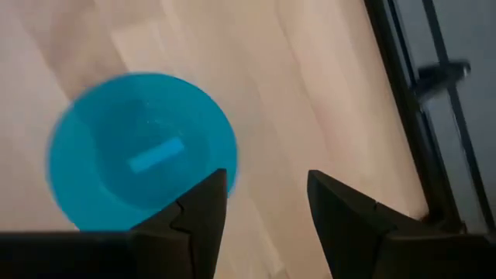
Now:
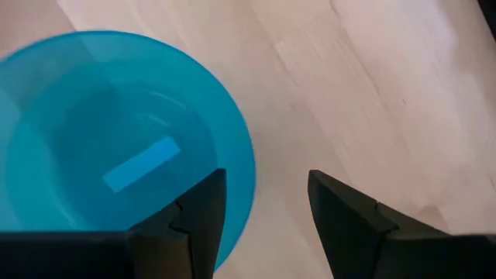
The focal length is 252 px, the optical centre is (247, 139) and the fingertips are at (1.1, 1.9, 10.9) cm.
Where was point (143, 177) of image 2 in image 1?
[156, 164]
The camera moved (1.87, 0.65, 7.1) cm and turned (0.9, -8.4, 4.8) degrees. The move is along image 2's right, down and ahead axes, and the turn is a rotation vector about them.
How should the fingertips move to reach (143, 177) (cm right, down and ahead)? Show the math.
Same point in image 1: (156, 164)
Lens distortion: small
Without the rotation = (156, 164) rotated by (-0.9, 8.4, -4.8) degrees = (198, 173)
Shift in x = 198 - 143 = 55 px
Pixels from centre = 198 - 247 = -49 px
Depth = (focal length * move right - pixels from centre * move ahead) / shift = (252 * 1.87 - (-49) * 7.1) / 55 = (471.24 - (-347.9)) / 55 = 819.14 / 55 = 14.9 cm
Right of the camera = (x - centre x) * depth / focal length = (143 - 247) * 14.9 / 252 = -6.1 cm
Down from the camera = (y - centre y) * depth / focal length = (177 - 139) * 14.9 / 252 = 2.2 cm
From the fingertips = (right, down, depth) - fingertips = (-6.1, 2.2, 14.9) - (1.1, 1.9, 10.9) = (-7.2, 0.3, 4.0) cm
Between the fingers? no
